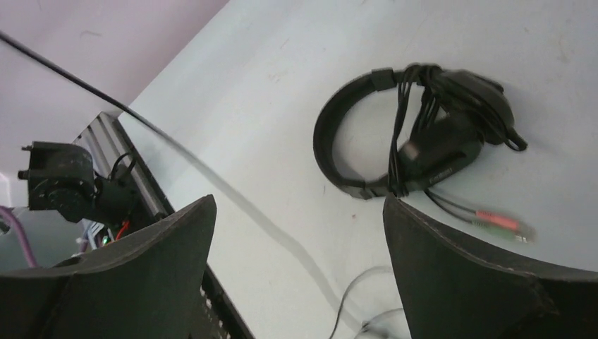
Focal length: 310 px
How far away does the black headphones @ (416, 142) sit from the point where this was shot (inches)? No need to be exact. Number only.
11
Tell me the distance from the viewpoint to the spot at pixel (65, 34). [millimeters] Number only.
569
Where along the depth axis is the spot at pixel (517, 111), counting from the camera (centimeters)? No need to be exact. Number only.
31
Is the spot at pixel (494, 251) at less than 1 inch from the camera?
no
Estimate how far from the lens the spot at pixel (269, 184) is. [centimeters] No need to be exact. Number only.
40
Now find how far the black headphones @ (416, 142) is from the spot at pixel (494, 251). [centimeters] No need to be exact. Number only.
20
